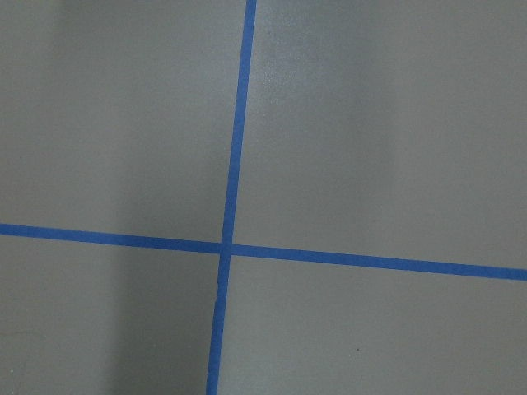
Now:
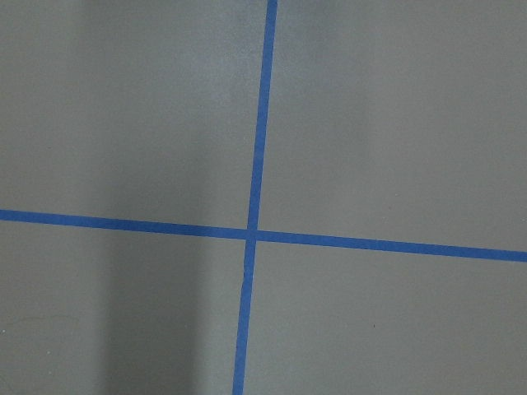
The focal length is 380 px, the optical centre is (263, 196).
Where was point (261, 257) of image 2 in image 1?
[236, 272]
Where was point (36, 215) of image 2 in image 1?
[4, 226]
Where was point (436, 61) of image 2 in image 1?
[425, 64]
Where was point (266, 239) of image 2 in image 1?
[241, 253]
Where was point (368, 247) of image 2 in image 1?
[351, 263]
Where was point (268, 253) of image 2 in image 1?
[244, 269]
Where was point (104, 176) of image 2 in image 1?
[74, 187]
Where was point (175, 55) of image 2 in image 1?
[150, 62]
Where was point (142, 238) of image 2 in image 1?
[112, 251]
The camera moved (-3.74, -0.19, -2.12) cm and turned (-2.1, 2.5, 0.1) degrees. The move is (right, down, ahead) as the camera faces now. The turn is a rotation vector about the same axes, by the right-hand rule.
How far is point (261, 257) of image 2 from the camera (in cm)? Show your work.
Same point in image 1: (236, 272)
Lens distortion: small
Without the rotation = (236, 272) rotated by (2.1, -2.5, -0.1) degrees = (220, 258)
Parallax in x = 220 − 261 = -41 px
Pixels from centre = 220 − 263 = -43 px
Depth = (focal length × move right − pixels from centre × move ahead) ÷ parallax = (380 × (-3.74) − (-43) × (-2.12)) ÷ (-41) = (-1421.2 − 91.16) ÷ (-41) = -1512.36 ÷ (-41) = 36.9 cm
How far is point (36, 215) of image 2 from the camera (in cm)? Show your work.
Same point in image 1: (4, 226)
Lens distortion: small
Without the rotation = (4, 226) rotated by (2.1, -2.5, -0.1) degrees = (-20, 213)
Parallax in x = -20 − 36 = -56 px
Pixels from centre = -20 − 263 = -283 px
Depth = (focal length × move right − pixels from centre × move ahead) ÷ parallax = (380 × (-3.74) − (-283) × (-2.12)) ÷ (-56) = (-1421.2 − 599.96) ÷ (-56) = -2021.16 ÷ (-56) = 36.1 cm
